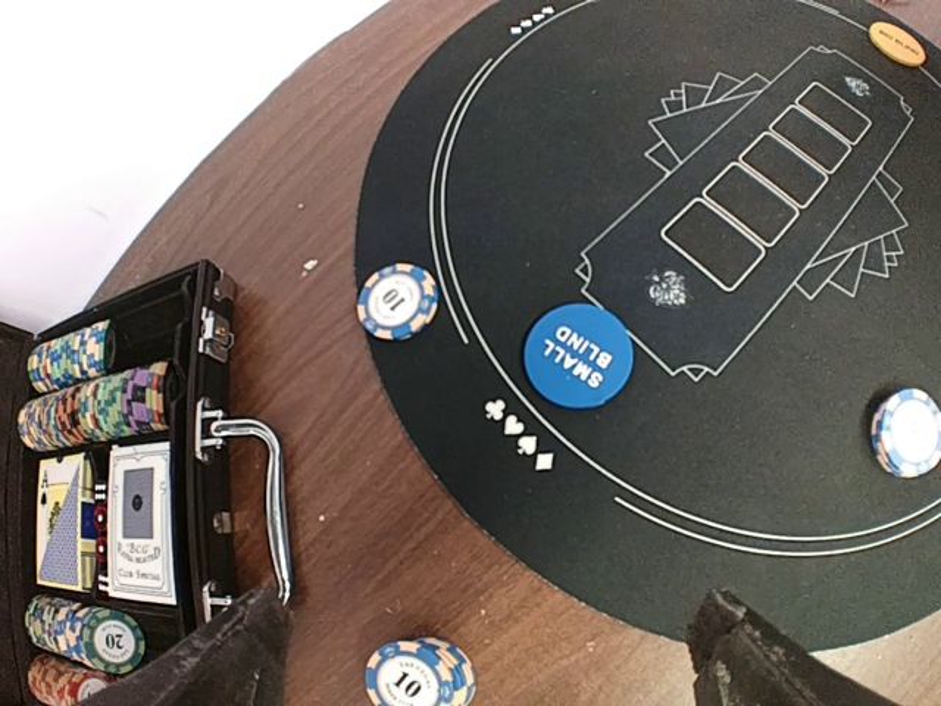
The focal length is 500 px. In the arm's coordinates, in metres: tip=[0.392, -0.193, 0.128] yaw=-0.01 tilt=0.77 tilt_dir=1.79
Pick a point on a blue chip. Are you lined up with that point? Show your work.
Blue chip: at (580, 346)
Going straight down, the gripper lands at: (547, 574)
Gap right in the picture ≈ 0.018 m
Gap up in the picture ≈ 0.099 m
Picture right, in the arm's axes = (cos(yaw), sin(yaw)) = (cos(-0.01), sin(-0.01)) = (1.000, -0.010)
Picture up, in the arm's axes = (-sin(yaw), cos(yaw)) = (0.010, 1.000)
Move = gap right × picture right + gap up × picture up = 0.018 × (1.000, -0.010) + 0.099 × (0.010, 1.000) = (0.019, 0.099) m
Goal = tip + move = (0.392, -0.193) + (0.019, 0.099) = (0.411, -0.094) m
Distance to move = √(0.019² + 0.099²) = 0.101 m
Lined up (within 0.02 m)? 0.101 ≥ 0.02, so no
